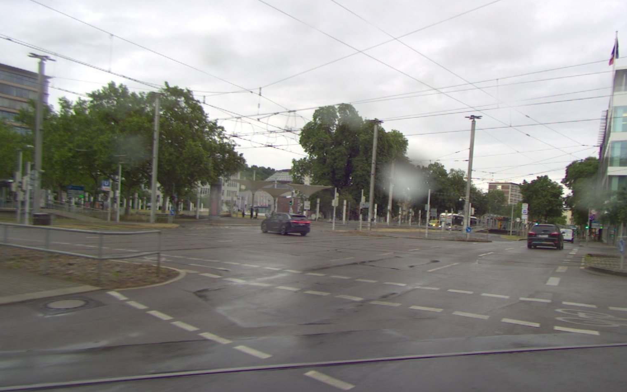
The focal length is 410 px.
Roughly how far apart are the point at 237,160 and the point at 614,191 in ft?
126

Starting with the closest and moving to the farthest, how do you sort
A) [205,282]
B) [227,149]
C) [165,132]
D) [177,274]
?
[205,282]
[177,274]
[165,132]
[227,149]

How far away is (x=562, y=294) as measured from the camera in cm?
762

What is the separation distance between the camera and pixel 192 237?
21.3 meters

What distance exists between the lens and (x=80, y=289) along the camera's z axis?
6882 millimetres

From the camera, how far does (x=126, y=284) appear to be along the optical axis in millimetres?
7559

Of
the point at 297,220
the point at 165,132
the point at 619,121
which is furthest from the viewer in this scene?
the point at 165,132

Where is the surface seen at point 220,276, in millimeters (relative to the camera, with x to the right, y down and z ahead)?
(-2040, 1701, 8936)

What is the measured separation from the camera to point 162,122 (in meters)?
43.8

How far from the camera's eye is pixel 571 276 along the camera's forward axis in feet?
32.8

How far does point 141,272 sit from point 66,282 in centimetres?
169

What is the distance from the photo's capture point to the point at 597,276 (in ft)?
32.9

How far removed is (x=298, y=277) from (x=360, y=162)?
232ft

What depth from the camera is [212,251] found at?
14.3 m

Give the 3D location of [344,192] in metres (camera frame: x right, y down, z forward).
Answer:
(5.42, -0.45, 70.08)

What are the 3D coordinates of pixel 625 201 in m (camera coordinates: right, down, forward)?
(24.36, 0.44, 30.57)

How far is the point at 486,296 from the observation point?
297 inches

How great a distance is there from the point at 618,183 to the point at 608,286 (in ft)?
117

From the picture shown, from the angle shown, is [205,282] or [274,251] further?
[274,251]

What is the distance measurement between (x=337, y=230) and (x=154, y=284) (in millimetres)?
28551

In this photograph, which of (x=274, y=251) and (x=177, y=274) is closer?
(x=177, y=274)

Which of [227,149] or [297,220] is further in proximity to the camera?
[227,149]

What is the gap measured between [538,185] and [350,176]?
36302mm
